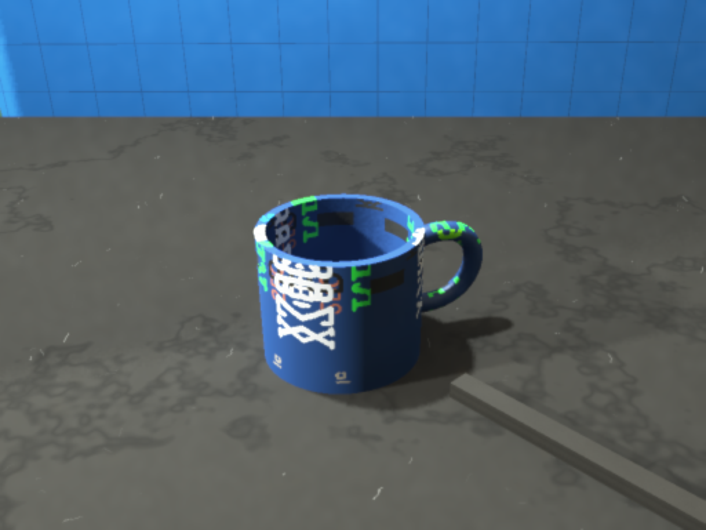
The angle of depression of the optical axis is 28 degrees.
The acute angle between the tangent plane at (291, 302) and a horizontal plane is 90 degrees.
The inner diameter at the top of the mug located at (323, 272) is 0.07 m.
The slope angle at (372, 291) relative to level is 90 degrees.
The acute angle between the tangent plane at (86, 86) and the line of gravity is 0 degrees.
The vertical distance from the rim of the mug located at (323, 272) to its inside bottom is 0.06 m.
